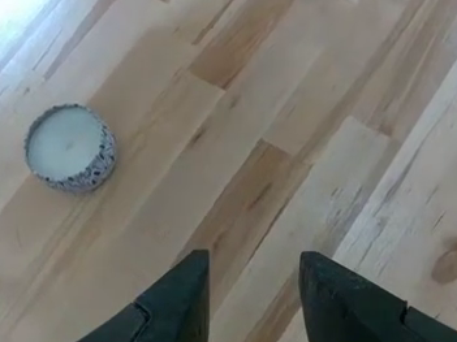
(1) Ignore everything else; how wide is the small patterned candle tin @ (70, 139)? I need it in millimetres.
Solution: That'd be about 65 millimetres.
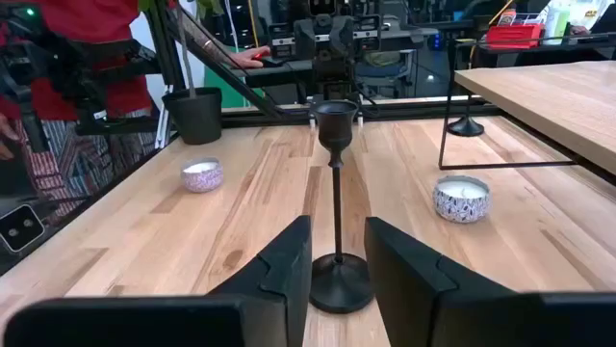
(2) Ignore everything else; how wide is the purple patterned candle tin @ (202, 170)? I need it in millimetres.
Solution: That'd be about 56 millimetres.
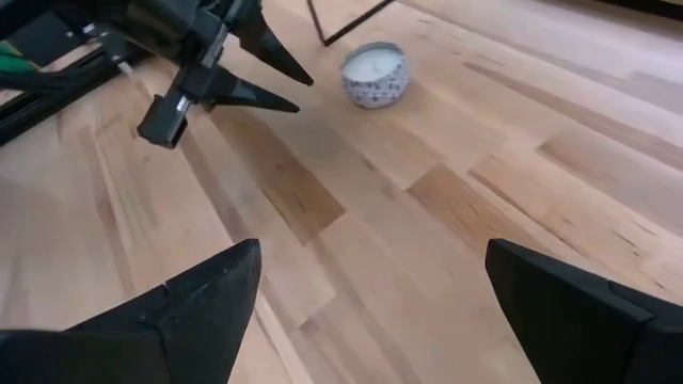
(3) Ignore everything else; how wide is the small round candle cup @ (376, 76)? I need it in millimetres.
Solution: That'd be about 58 millimetres.
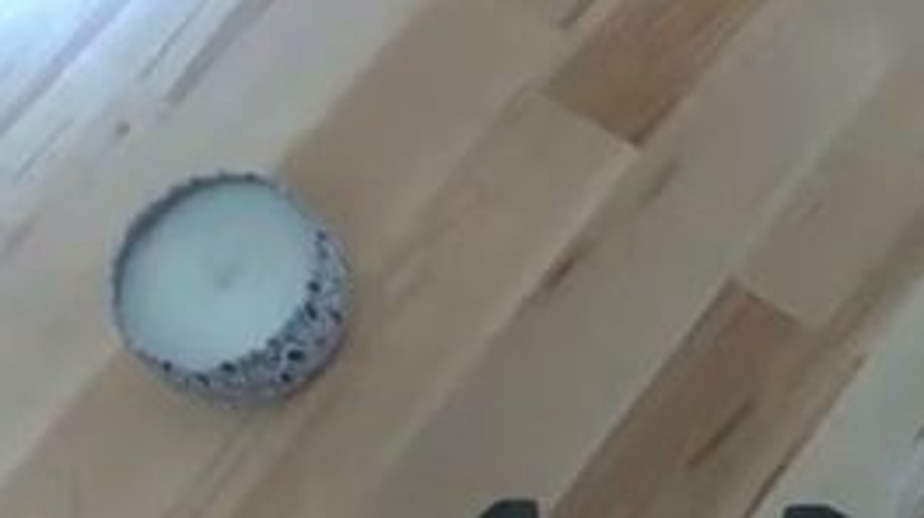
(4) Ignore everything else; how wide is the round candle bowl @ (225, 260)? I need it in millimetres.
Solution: That'd be about 65 millimetres.
